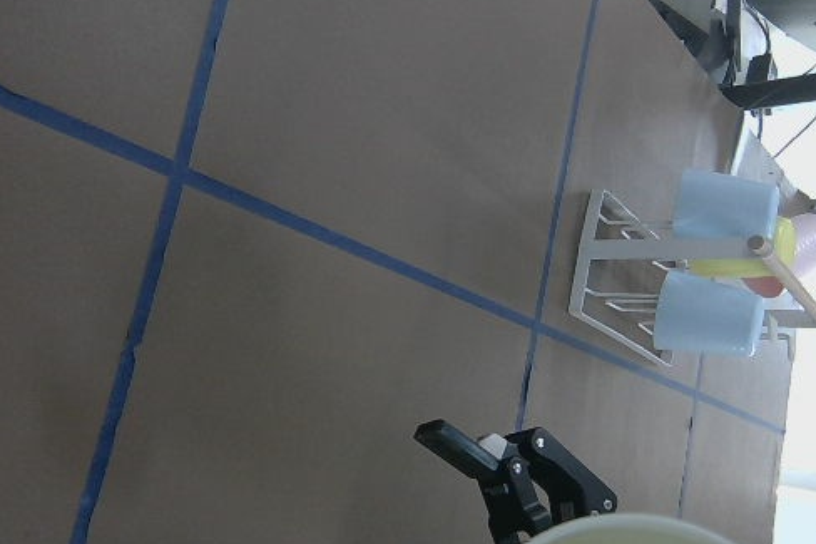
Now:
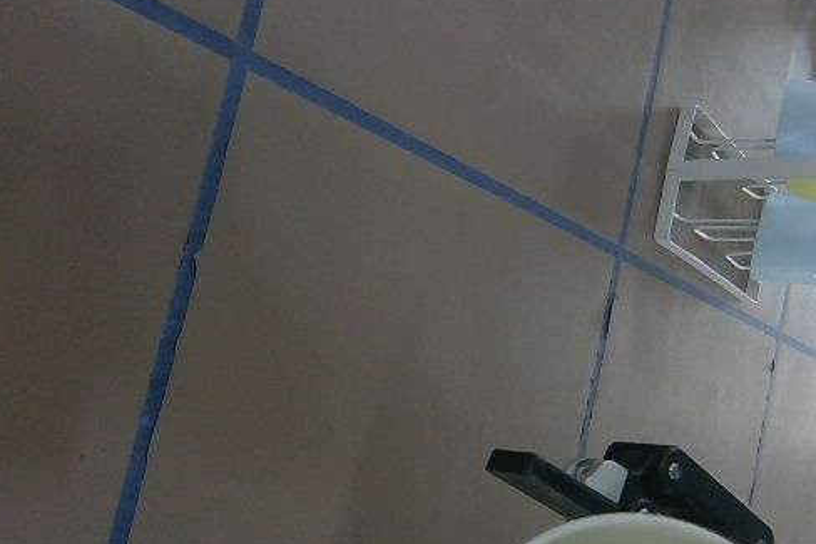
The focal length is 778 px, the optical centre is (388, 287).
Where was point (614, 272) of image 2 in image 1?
[531, 344]
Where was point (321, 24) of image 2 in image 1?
[251, 140]
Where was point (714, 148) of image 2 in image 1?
[624, 227]
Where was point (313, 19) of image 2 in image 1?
[243, 136]
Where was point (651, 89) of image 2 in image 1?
[561, 177]
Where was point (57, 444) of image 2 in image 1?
[5, 525]
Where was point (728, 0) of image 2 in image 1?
[633, 94]
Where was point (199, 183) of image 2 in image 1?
[138, 285]
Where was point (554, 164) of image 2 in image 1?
[470, 250]
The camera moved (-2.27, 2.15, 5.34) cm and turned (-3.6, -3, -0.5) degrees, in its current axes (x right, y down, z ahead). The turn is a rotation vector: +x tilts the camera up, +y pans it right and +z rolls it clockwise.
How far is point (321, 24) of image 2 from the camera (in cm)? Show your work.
Match in image 1: (251, 140)
Lens distortion: small
Without the rotation = (251, 140) rotated by (3.6, 3, 0.5) degrees = (293, 89)
Shift in y = 89 − 24 = 65 px
Pixels from centre = 89 − 287 = -198 px
Depth = (focal length × move down − pixels from centre × move ahead) / shift = (778 × 2.15 − (-198) × 5.34) / 65 = (1672.7 − (-1057.32)) / 65 = 2730.02 / 65 = 42.0 cm
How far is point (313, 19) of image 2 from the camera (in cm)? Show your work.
Match in image 1: (243, 136)
Lens distortion: small
Without the rotation = (243, 136) rotated by (3.6, 3, 0.5) degrees = (285, 85)
Shift in y = 85 − 19 = 66 px
Pixels from centre = 85 − 287 = -202 px
Depth = (focal length × move down − pixels from centre × move ahead) / shift = (778 × 2.15 − (-202) × 5.34) / 66 = (1672.7 − (-1078.68)) / 66 = 2751.38 / 66 = 41.7 cm
